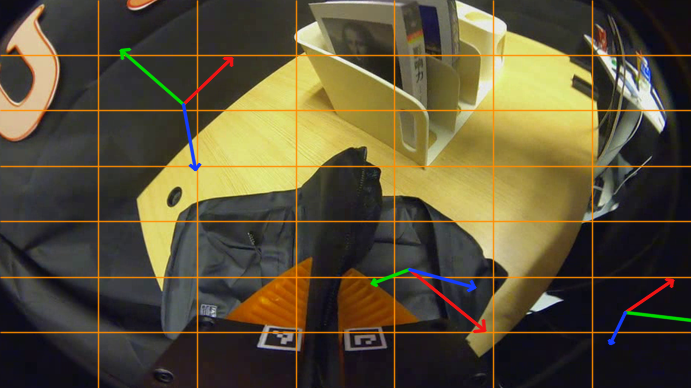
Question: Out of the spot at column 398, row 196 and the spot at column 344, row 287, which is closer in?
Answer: Should be the spot at column 344, row 287.

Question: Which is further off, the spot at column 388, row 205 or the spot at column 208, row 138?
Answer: The spot at column 208, row 138, I'd say.

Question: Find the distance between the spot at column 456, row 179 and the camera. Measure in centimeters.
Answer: 32.1 cm.

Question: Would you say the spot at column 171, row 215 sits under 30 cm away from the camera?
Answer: No

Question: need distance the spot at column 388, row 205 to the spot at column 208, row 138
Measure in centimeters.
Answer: I get 49.0 cm.

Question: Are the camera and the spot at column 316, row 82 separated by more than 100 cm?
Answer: No

